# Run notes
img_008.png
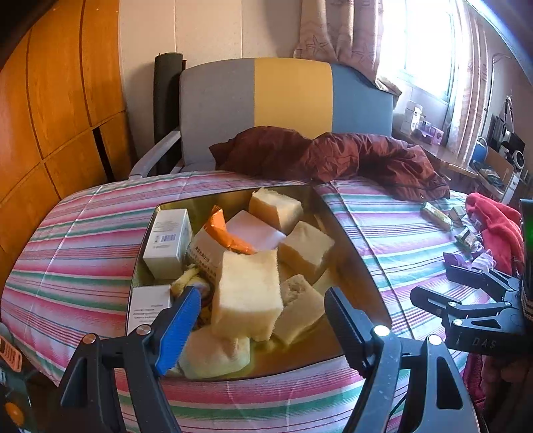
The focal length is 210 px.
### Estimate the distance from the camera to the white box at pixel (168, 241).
approx. 0.254 m

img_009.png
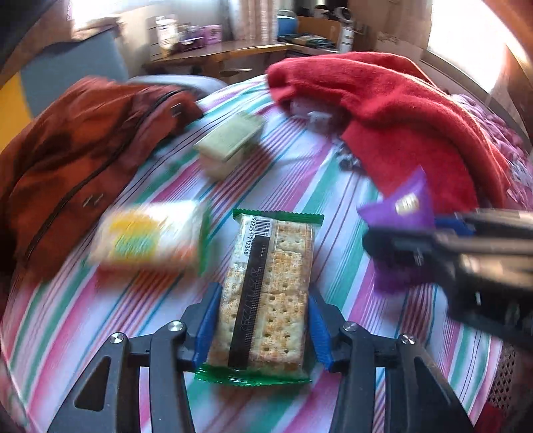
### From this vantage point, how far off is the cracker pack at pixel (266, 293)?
approx. 0.101 m

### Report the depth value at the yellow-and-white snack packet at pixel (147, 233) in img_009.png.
approx. 0.124 m

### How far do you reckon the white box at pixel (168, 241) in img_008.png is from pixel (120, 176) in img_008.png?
approx. 1.134 m

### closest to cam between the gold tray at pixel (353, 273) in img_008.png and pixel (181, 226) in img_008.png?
the gold tray at pixel (353, 273) in img_008.png

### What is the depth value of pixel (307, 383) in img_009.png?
approx. 0.094 m

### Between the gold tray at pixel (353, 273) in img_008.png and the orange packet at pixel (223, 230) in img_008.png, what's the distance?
approx. 0.173 m

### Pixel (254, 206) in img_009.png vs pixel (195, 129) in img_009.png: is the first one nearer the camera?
yes

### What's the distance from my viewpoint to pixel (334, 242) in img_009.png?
approx. 0.144 m

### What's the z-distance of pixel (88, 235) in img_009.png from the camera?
approx. 0.140 m

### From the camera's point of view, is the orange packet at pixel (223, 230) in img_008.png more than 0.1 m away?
yes

